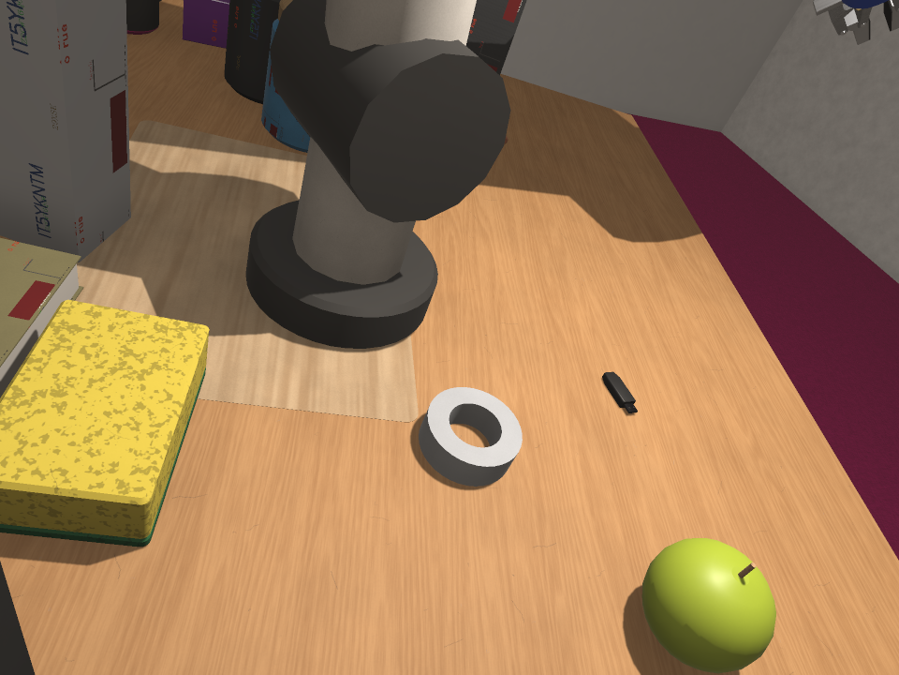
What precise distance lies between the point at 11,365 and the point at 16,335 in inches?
0.59

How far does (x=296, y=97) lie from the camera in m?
0.342

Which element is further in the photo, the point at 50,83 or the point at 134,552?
the point at 50,83

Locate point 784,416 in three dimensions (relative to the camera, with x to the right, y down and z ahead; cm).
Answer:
(26.4, 6.2, 49.7)

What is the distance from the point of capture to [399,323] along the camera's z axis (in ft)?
1.317

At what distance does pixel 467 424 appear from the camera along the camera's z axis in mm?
386

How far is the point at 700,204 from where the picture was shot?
318.4 cm

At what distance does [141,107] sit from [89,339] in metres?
0.321

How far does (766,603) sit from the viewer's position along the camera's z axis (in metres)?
0.289

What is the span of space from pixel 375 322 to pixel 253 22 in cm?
34.1

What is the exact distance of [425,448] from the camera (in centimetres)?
35.6

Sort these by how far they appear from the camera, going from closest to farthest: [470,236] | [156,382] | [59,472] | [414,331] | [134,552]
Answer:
[59,472] < [134,552] < [156,382] < [414,331] < [470,236]

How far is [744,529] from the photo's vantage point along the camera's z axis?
1.294ft

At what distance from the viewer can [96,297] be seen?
1.211 ft

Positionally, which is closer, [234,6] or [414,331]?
[414,331]

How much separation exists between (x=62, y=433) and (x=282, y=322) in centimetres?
14.9

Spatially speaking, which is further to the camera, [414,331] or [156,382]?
[414,331]

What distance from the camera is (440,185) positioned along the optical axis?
1.146ft

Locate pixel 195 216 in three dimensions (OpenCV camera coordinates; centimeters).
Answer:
(-18.2, -8.7, 45.2)

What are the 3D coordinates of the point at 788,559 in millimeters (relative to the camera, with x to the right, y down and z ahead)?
(208, 136, 387)

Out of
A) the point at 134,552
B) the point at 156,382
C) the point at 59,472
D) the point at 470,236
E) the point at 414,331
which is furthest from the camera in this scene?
the point at 470,236

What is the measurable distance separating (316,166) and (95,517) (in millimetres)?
209

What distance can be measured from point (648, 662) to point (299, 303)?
268 mm
